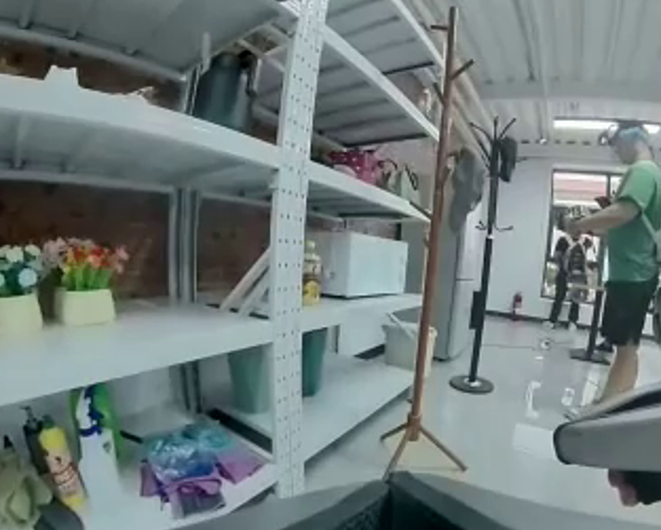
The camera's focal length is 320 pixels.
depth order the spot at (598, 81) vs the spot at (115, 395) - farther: the spot at (598, 81)
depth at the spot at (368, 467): 105.4 cm
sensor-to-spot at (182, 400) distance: 117.9 cm
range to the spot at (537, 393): 170.6 cm
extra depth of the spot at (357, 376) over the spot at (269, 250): 72.5 cm
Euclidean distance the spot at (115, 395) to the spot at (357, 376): 108.5 cm
